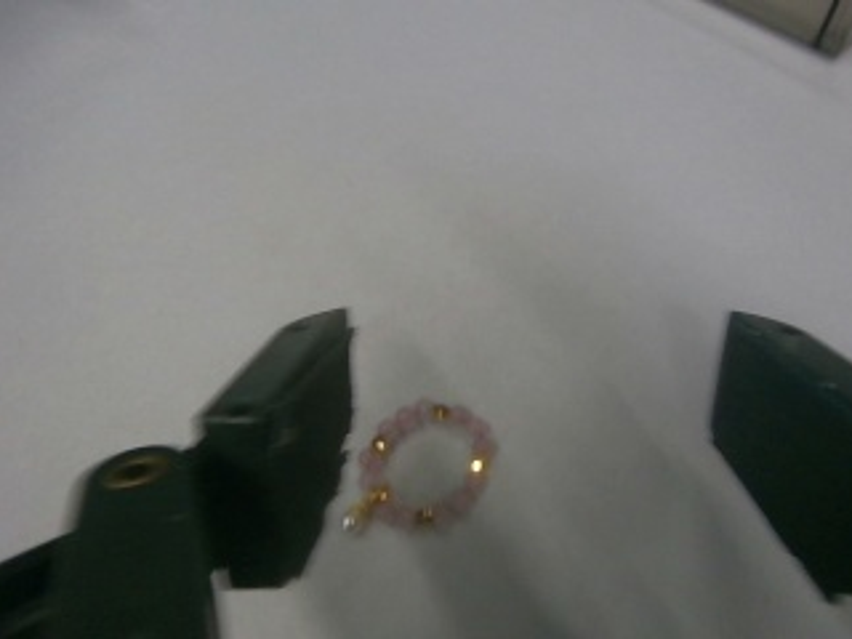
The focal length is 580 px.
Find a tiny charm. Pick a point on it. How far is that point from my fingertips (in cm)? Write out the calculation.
Where the fingertips would meet: at (521, 352), depth ≈ 11.2 cm
Tiny charm: at (379, 507), depth ≈ 11.7 cm
Ahead = object depth - fingertip depth = 11.7 - 11.2 = 0.5 cm
Right of the fingertips ≈ -2.8 cm
Down from the fingertips ≈ 3.2 cm
Distance = √(ahead² + right² + down²) = √(0.5² + (-2.8)² + 3.2²) = 4.3 cm
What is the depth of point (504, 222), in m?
0.150
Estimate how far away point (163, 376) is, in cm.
13.5
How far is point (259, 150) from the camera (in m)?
0.170
